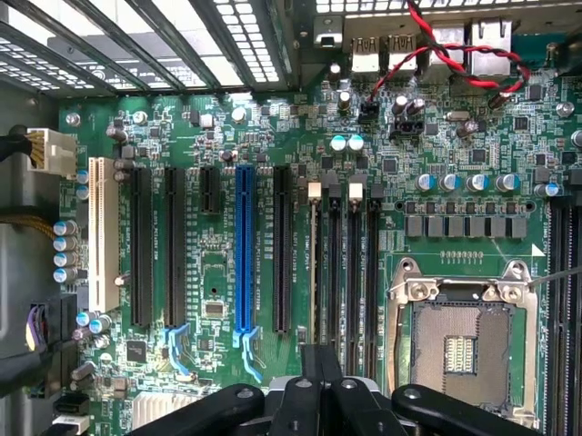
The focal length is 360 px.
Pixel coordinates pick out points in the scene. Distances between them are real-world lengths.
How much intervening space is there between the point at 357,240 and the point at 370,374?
2.91 inches

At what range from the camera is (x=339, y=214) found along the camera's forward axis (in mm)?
194

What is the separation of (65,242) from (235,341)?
0.11 meters

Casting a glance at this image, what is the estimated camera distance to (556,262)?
179 mm

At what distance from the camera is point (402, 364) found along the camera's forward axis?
19.4 centimetres

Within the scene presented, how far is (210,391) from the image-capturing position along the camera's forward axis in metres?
0.21

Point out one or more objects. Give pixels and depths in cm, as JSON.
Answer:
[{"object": "open CPU socket", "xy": [458, 341], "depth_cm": 19.0}, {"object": "ram", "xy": [315, 272], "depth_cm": 19.5}]

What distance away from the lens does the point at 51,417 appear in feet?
0.69

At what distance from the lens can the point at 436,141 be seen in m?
0.19

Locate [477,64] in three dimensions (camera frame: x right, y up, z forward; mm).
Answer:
(84, 71, 159)

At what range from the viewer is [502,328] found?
18.7 cm

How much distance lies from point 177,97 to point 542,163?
0.20 meters

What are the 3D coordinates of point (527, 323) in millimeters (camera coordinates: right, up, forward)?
(125, -53, 186)

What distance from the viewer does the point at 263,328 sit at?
20.3 centimetres

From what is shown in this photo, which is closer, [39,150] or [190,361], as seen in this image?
[39,150]
